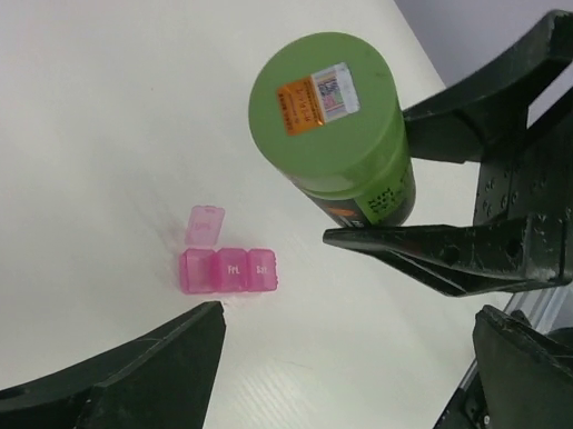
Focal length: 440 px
The arm's lateral step to align the jaws with the green pill bottle near (326, 121) is 0.6 cm to the left.
To be level with the green pill bottle near (326, 121), the gripper must still advance 3.7 cm.
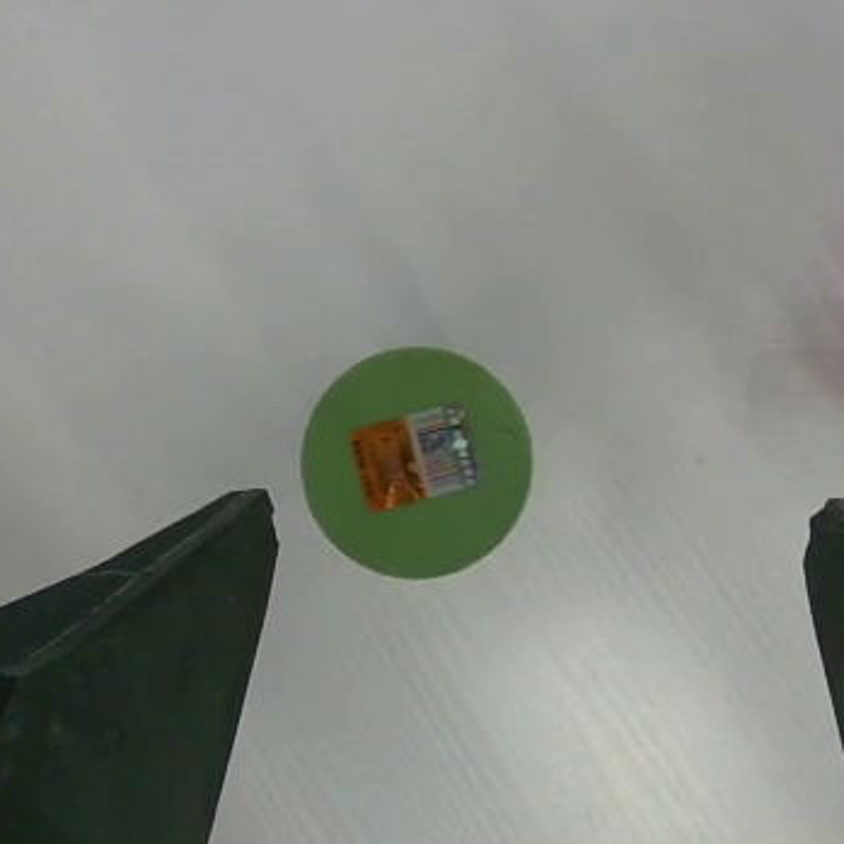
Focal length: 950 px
The arm's lateral step to align the jaws with the sticker near (409, 460) is 2.6 cm to the left.
To be level with the sticker near (409, 460), the gripper must still advance 3.7 cm.
